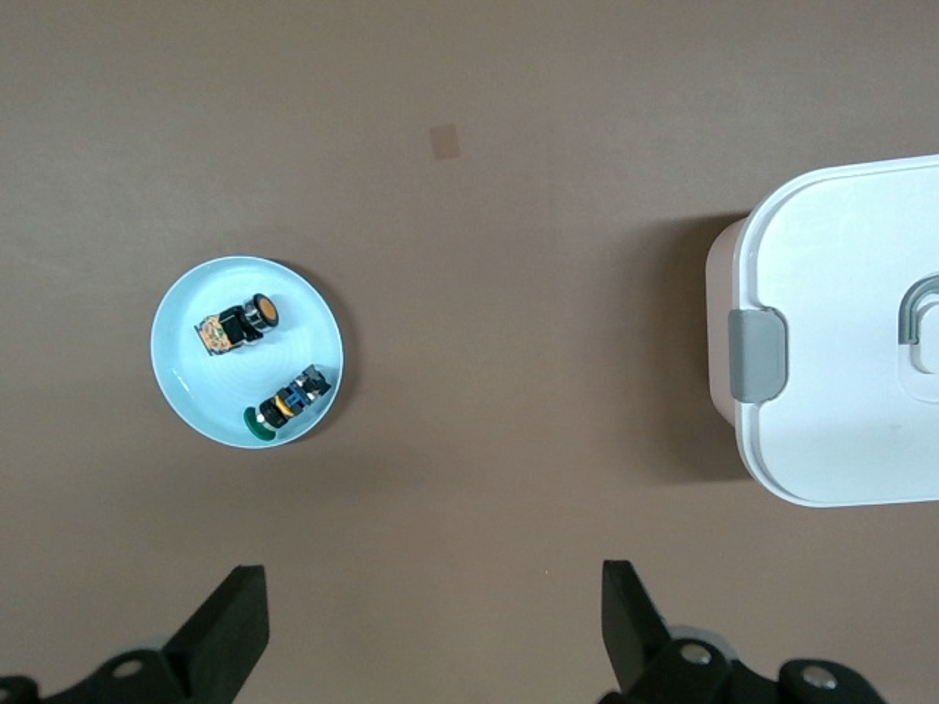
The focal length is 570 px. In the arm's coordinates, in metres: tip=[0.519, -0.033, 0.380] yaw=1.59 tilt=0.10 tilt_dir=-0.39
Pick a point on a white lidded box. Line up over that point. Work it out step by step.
White lidded box: pixel (842, 339)
Going straight down, the gripper lands at: (480, 349)
Error right in the image: about 0.250 m
Error up in the image: about 0.029 m
Image right, in the arm's axes = (cos(yaw), sin(yaw)) = (cos(1.59), sin(1.59)) = (-0.019, 1.000)
Image up, in the arm's axes = (-sin(yaw), cos(yaw)) = (-1.000, -0.019)
Move = error right * image right + error up * image up = 0.250 * (-0.019, 1.000) + 0.029 * (-1.000, -0.019) = (-0.034, 0.249) m
New position = tip + move = (0.519, -0.033) + (-0.034, 0.249) = (0.485, 0.216) m
Length of the move = sqrt((-0.034)^2 + 0.249^2) = 0.251 m
Lined up before the move (within 0.02 m)? 0.251 >= 0.02, so no
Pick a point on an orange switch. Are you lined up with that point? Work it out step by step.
Orange switch: pixel (242, 323)
Going straight down, the gripper lands at: (480, 349)
Error right in the image: about -0.215 m
Error up in the image: about 0.033 m
Image right, in the arm's axes = (cos(yaw), sin(yaw)) = (cos(1.59), sin(1.59)) = (-0.019, 1.000)
Image up, in the arm's axes = (-sin(yaw), cos(yaw)) = (-1.000, -0.019)
Move = error right * image right + error up * image up = -0.215 * (-0.019, 1.000) + 0.033 * (-1.000, -0.019) = (-0.029, -0.216) m
New position = tip + move = (0.519, -0.033) + (-0.029, -0.216) = (0.490, -0.249) m
Length of the move = sqrt((-0.029)^2 + (-0.216)^2) = 0.218 m
Lined up (within 0.02 m)? 0.218 >= 0.02, so no
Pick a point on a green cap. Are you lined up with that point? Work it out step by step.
Green cap: pixel (289, 405)
Going straight down, the gripper lands at: (480, 349)
Error right in the image: about -0.176 m
Error up in the image: about -0.044 m
Image right, in the arm's axes = (cos(yaw), sin(yaw)) = (cos(1.59), sin(1.59)) = (-0.019, 1.000)
Image up, in the arm's axes = (-sin(yaw), cos(yaw)) = (-1.000, -0.019)
Move = error right * image right + error up * image up = -0.176 * (-0.019, 1.000) + (-0.044) * (-1.000, -0.019) = (0.047, -0.175) m
New position = tip + move = (0.519, -0.033) + (0.047, -0.175) = (0.566, -0.208) m
Length of the move = sqrt(0.047^2 + (-0.175)^2) = 0.181 m
Lined up (within 0.02 m)? 0.181 >= 0.02, so no
